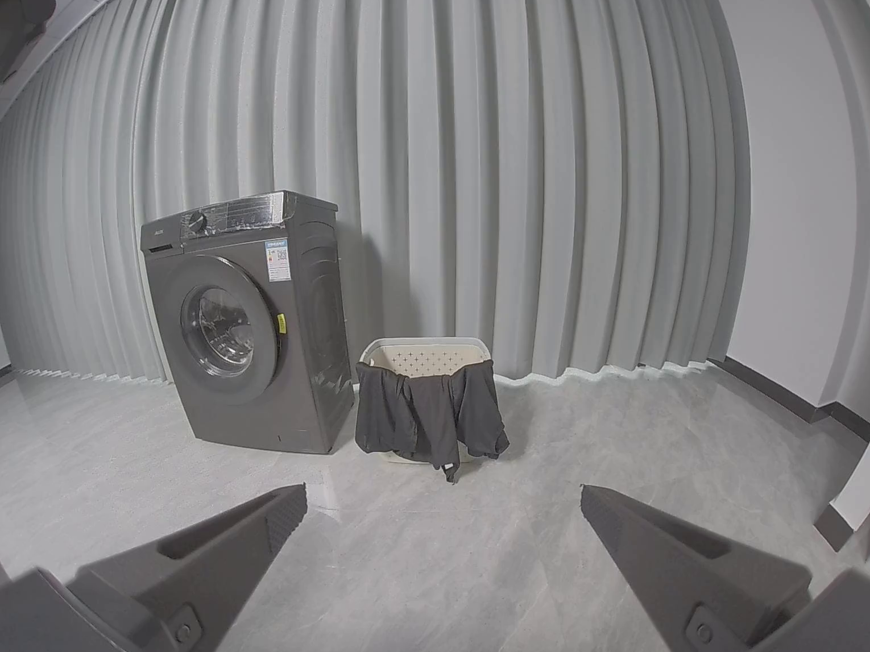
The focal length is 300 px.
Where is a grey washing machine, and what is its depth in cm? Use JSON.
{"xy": [245, 287], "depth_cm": 72.2}
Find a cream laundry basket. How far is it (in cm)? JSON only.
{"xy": [411, 357], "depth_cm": 106.8}
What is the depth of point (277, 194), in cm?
67.9
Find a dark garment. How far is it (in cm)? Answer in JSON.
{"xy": [415, 418], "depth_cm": 80.3}
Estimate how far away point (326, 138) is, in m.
1.061
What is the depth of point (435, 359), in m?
1.068
